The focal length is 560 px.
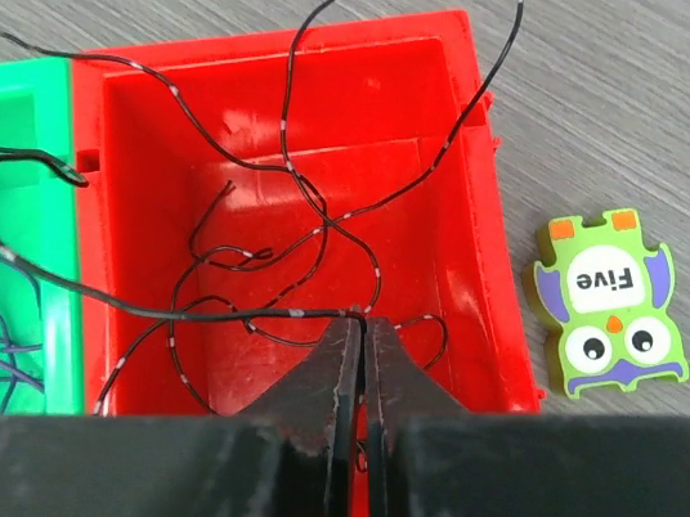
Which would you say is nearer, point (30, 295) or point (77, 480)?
point (77, 480)

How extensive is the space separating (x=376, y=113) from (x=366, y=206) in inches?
1.68

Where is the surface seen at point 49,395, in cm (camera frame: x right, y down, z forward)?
(-7.9, 3.7, 15.2)

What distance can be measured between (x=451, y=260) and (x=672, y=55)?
151 millimetres

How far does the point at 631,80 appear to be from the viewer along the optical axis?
24.1 centimetres

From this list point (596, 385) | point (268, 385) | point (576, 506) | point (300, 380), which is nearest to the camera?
point (576, 506)

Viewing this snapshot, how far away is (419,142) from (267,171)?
0.065 m

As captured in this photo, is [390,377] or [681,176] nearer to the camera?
[390,377]

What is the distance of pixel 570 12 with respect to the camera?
247 millimetres

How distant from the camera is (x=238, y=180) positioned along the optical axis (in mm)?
237

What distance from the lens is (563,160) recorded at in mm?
236

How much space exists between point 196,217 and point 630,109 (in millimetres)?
193

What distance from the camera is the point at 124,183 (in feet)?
0.559

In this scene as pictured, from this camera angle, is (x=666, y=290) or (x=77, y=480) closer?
(x=77, y=480)

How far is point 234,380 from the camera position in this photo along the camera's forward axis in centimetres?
22.4

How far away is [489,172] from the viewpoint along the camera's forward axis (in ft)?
0.516

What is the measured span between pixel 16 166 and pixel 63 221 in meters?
0.084

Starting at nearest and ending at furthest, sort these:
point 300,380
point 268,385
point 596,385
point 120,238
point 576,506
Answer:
point 576,506
point 300,380
point 120,238
point 596,385
point 268,385

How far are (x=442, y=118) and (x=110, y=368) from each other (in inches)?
4.84

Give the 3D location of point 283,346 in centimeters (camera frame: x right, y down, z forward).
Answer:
(-2.4, 3.5, 22.5)

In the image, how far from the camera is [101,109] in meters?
0.164

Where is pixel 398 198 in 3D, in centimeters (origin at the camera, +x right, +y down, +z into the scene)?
(2.3, -2.5, 23.3)

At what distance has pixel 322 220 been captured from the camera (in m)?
0.233
